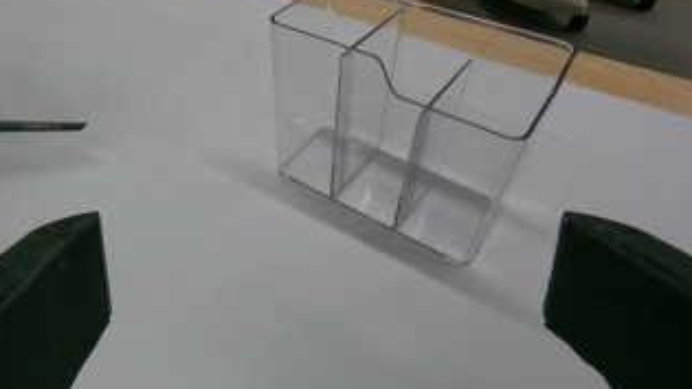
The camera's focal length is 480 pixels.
[INFO] the holder at (x=418, y=84) est. width (mm): 124
[INFO] the holder at (x=418, y=84) observed depth (mm): 263
